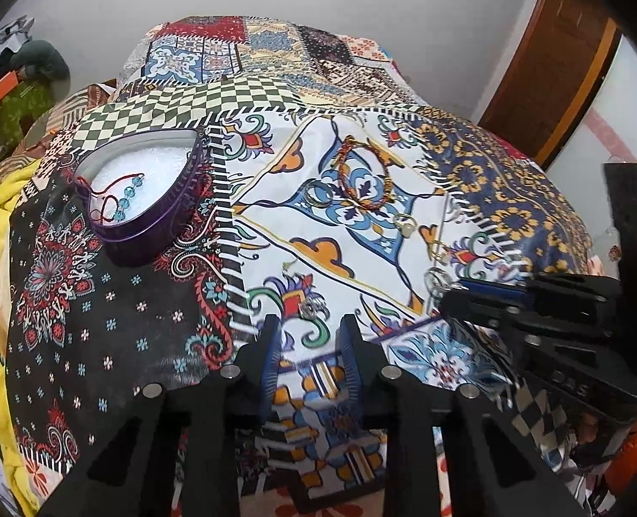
[request] 1 inch: is the point at (417,402) farther than that from the camera?
[reply] Yes.
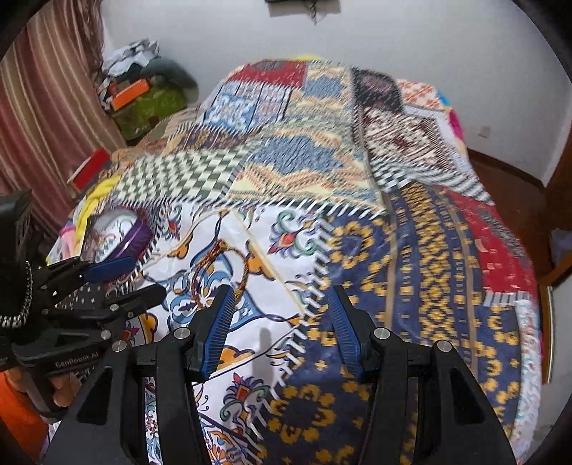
[request] 4 inches: is the point at (123,251) farther than that from the camera?
[reply] Yes.
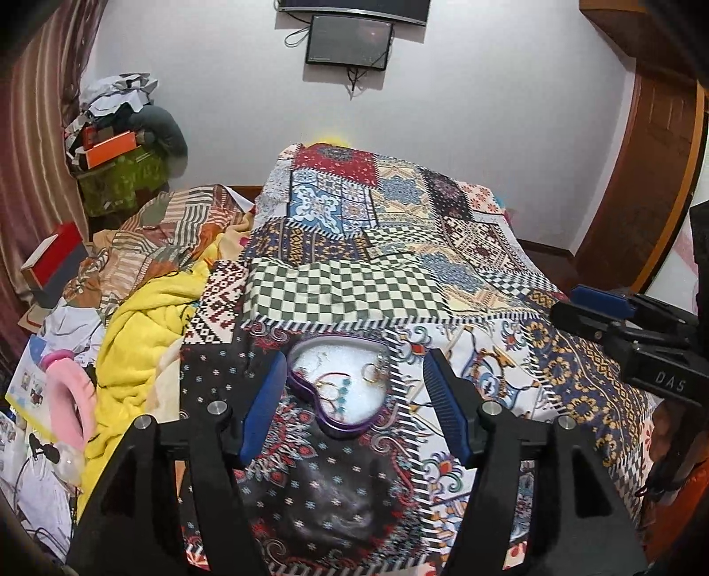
[request] 50 inches: is the point at (467,211) farther than that from the camera?
[reply] No.
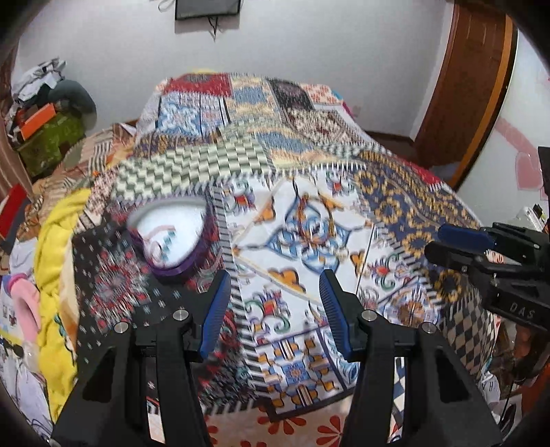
[request] 4 inches: is the point at (243,271) farther than that from the camera?
[reply] Yes.
